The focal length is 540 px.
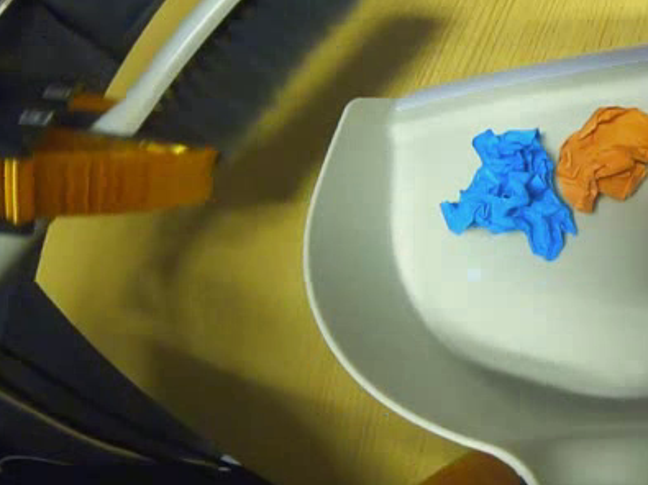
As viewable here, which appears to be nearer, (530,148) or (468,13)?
(530,148)

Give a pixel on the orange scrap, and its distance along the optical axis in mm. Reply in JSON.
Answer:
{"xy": [614, 156], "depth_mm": 150}

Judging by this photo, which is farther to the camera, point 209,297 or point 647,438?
point 209,297

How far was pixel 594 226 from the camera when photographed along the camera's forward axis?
156 mm

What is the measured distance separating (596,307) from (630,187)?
47mm

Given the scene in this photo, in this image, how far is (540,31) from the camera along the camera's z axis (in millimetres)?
225

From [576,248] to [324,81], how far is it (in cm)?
22.0

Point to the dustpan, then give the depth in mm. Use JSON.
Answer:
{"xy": [632, 321], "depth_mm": 138}

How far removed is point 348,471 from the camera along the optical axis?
23.1cm

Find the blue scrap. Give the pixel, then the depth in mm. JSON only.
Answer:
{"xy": [509, 194], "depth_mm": 176}

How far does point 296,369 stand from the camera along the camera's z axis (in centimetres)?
26.7

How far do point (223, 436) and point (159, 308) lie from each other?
0.397 feet

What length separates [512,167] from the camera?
177 millimetres

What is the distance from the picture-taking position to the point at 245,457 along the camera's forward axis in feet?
0.932

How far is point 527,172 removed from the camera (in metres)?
0.172

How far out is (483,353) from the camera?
6.63 inches

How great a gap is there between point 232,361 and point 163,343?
0.090 meters

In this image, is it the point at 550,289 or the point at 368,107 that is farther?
the point at 368,107

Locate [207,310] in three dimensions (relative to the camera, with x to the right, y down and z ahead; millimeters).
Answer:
(-79, 48, 334)

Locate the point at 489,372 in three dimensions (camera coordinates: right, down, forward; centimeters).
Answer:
(5.1, 4.9, 16.2)
